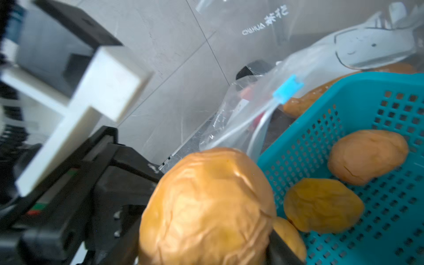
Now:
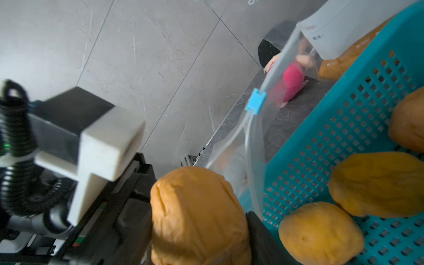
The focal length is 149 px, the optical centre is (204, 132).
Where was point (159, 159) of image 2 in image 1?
hidden
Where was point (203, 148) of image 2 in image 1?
[169, 158]
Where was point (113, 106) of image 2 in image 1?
moved
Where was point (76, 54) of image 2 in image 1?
hidden
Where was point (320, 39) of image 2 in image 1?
hidden
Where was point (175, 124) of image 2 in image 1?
[143, 127]
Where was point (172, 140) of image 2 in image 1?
[135, 143]
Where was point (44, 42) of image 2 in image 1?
out of view
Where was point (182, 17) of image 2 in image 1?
[172, 25]
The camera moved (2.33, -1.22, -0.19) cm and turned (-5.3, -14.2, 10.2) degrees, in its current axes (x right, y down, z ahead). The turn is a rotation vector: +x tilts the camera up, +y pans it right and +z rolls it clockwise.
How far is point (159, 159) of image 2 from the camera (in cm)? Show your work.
In image 1: hidden, so can't triangulate
Estimated depth ~ 61.2 cm
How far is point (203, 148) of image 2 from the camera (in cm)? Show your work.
In image 1: (169, 158)
Lens distortion: small
Without the rotation = (169, 158) rotated by (5.3, 14.2, -10.2) degrees = (210, 146)
Parallax in x = 210 - 203 = 7 px, too small to triangulate
Estimated depth ~ 62.3 cm
